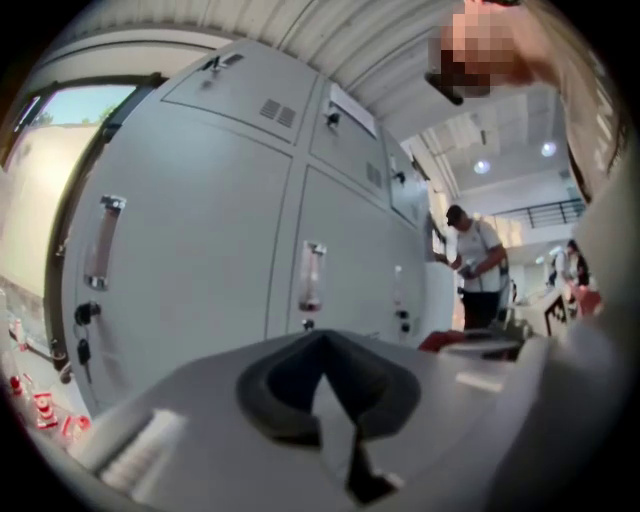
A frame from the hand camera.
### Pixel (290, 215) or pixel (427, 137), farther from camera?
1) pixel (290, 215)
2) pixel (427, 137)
2

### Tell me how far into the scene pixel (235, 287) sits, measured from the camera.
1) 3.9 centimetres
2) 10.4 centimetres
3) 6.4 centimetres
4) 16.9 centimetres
4

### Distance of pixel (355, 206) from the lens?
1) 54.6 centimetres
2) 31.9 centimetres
2

